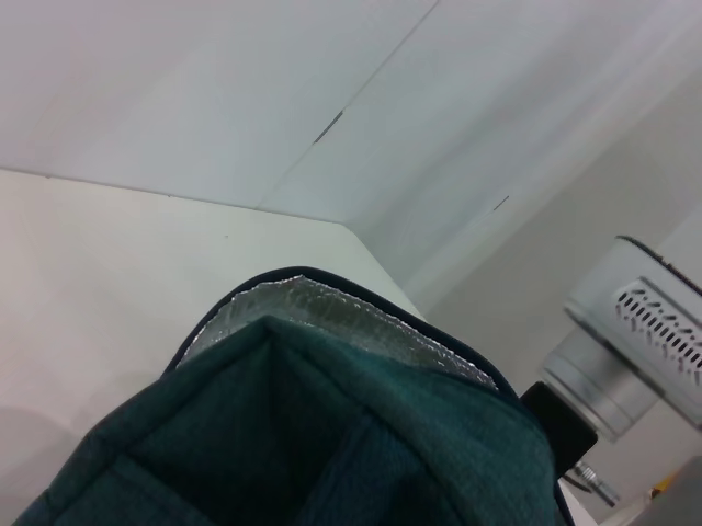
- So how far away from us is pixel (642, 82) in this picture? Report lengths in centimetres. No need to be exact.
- ~134 centimetres
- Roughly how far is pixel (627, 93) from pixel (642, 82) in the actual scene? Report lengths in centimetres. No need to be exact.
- ~3 centimetres
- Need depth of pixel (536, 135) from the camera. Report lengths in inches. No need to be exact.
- ~46 inches
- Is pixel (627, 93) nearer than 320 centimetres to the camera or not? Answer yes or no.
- Yes
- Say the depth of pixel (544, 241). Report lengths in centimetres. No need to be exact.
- ~171 centimetres
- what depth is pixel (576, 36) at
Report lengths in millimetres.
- ~921 millimetres
